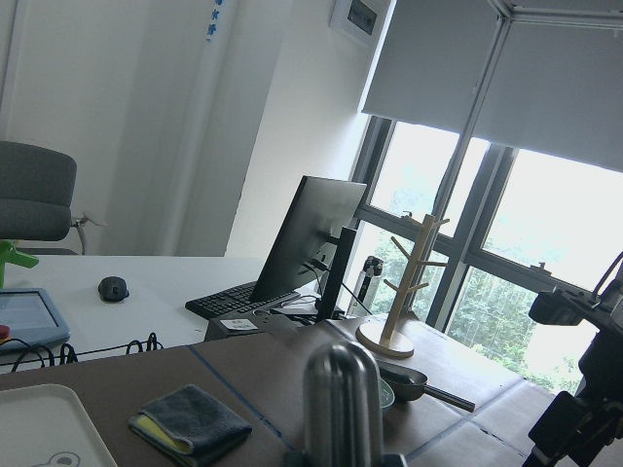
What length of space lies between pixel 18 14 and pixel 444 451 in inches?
96.57

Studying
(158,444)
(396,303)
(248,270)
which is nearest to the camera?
(158,444)

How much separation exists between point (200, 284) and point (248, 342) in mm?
561

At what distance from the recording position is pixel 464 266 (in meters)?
2.686

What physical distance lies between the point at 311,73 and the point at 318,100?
169 mm

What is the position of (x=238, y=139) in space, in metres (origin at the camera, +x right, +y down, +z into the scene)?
(-0.393, -0.520, 2.439)

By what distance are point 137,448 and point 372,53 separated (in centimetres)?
273.4

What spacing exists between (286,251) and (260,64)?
5.329ft

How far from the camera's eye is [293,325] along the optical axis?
1173 millimetres

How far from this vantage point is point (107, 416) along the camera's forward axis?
601 mm

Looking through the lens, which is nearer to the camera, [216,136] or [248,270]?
[248,270]

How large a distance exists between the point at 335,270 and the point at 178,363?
21.63 inches

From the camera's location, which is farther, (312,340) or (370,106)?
(370,106)

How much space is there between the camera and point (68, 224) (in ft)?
7.313

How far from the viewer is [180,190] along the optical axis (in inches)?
102.77

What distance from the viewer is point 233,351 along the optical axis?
873mm

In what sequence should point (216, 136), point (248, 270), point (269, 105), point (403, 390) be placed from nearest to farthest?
point (403, 390) < point (248, 270) < point (269, 105) < point (216, 136)

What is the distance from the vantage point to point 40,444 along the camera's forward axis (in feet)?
1.712

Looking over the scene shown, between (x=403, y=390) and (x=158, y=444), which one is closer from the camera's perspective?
(x=158, y=444)

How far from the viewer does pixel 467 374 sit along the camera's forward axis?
1.111m

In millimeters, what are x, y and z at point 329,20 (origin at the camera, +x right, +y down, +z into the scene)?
(96, -1183, 2486)

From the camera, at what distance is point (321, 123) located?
2.698 meters

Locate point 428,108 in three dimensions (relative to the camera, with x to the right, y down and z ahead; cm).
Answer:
(67.5, -73.9, 262.0)
